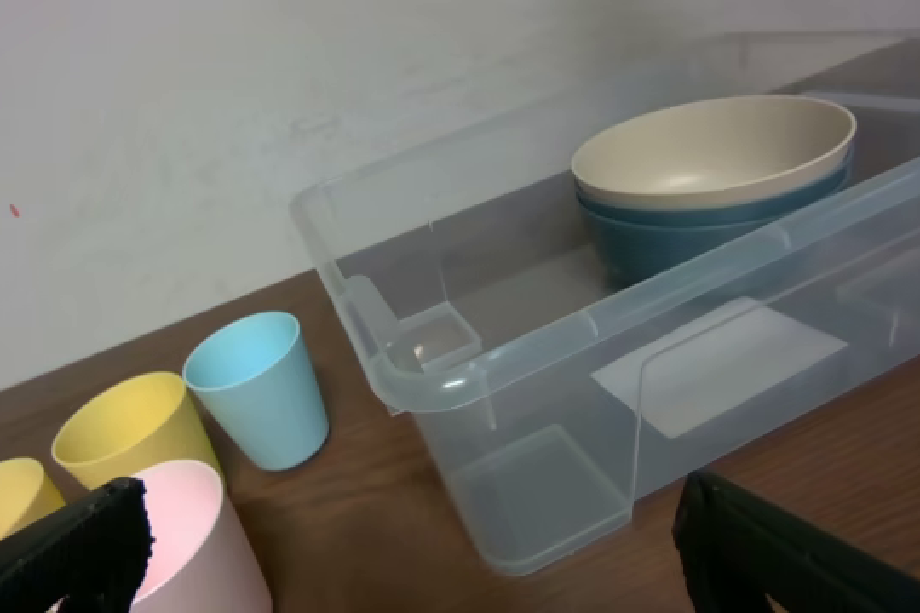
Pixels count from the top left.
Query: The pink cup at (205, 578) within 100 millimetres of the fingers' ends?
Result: No
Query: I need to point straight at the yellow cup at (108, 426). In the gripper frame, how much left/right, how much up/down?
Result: The gripper should go 181 millimetres left and 144 millimetres down.
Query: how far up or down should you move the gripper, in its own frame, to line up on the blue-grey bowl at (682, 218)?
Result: You'd move 23 millimetres down.
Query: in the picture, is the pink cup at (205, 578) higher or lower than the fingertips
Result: The pink cup at (205, 578) is lower in the picture.
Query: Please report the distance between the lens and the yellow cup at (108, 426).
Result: About 341 millimetres.
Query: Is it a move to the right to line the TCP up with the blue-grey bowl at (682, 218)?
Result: Yes
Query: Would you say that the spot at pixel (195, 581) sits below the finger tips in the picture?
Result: Yes.
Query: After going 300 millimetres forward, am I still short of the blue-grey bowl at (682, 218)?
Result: No
